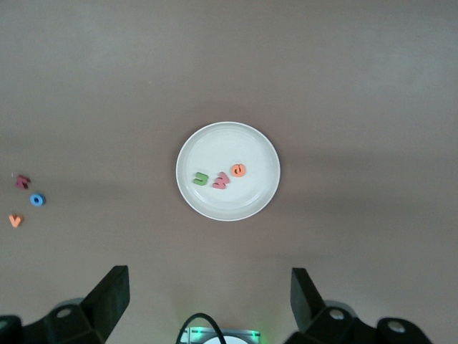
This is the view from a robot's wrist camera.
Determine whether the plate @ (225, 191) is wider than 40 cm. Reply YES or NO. NO.
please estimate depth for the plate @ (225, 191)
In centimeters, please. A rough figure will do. About 56 cm.
